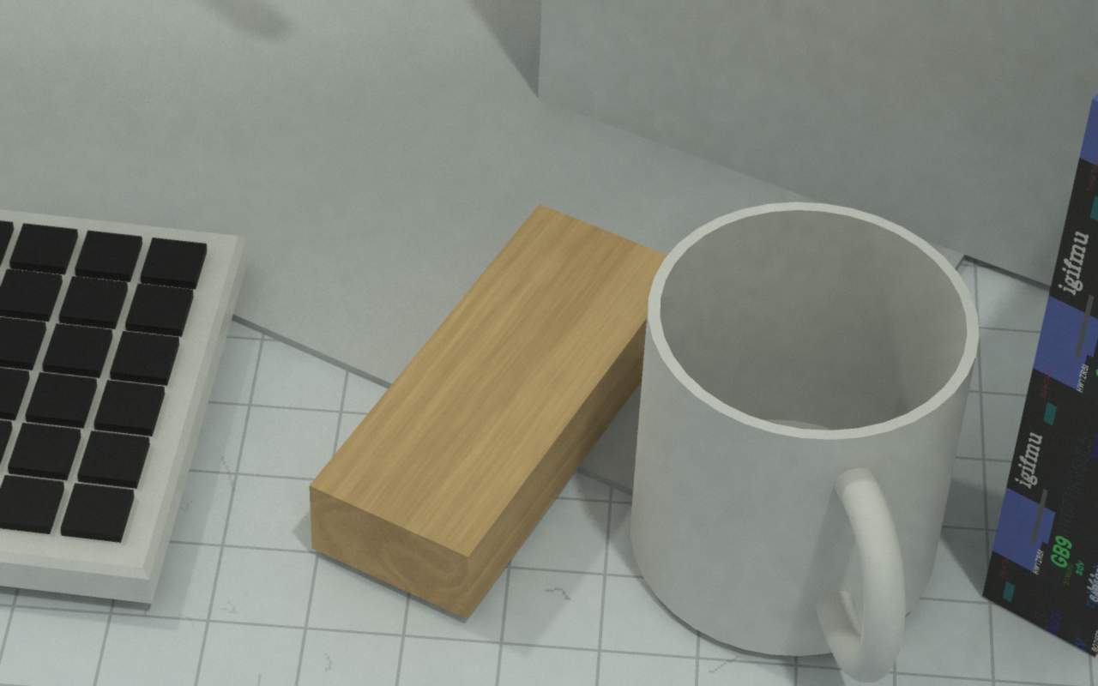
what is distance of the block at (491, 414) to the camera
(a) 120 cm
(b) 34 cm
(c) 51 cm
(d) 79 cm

d

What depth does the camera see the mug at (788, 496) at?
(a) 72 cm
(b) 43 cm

a

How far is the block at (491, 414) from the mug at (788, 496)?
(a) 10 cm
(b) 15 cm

a

